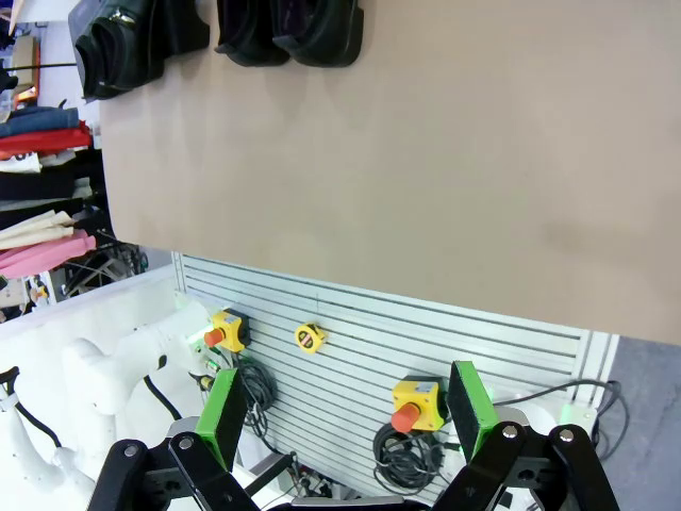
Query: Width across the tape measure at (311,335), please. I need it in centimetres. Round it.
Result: approximately 6 centimetres
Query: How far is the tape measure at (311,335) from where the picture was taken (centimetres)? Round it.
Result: approximately 75 centimetres
